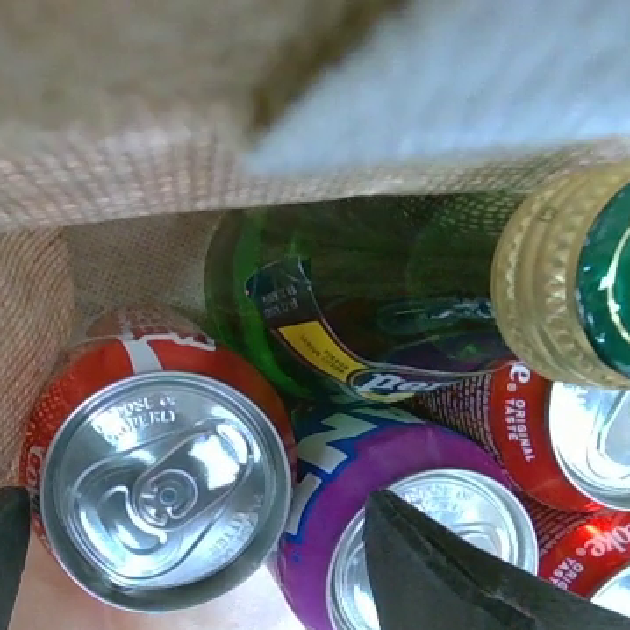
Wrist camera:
the purple Fanta can at 327,513 side relative to gripper (left/right) ... Right.
the gold cap at 623,264 L/R of the gripper ... Right.
the purple Fanta can at 327,513 depth along approach from the jaw tips ... 0.2 inches.
sideways alignment to the red can at 167,501 ... Left: 0.2 inches.
